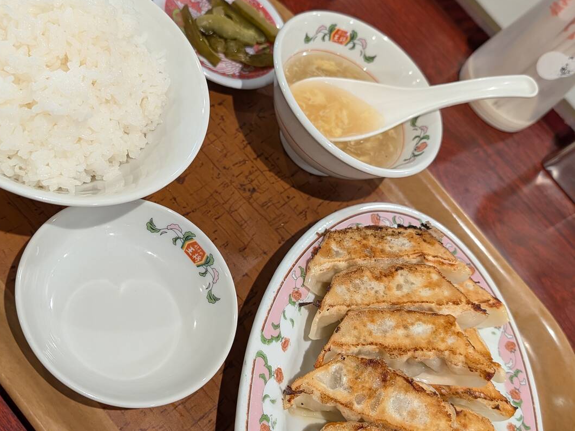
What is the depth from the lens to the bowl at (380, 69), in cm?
36.9
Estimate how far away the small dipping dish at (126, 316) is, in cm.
27.0
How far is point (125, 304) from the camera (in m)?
0.255
